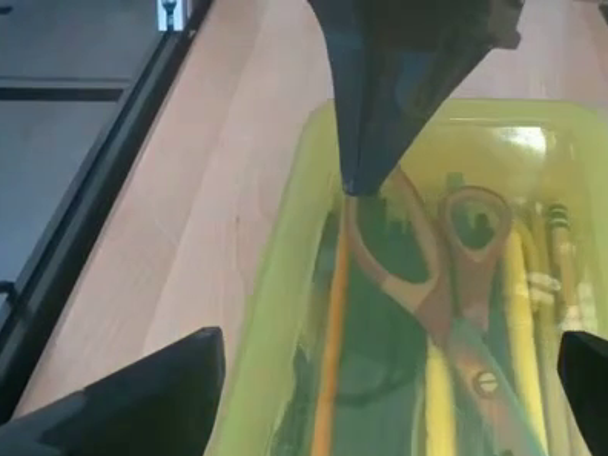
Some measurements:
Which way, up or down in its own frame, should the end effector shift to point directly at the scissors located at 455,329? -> down
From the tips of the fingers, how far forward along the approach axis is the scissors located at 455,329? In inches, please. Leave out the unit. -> 3.9
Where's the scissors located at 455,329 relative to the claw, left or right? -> right
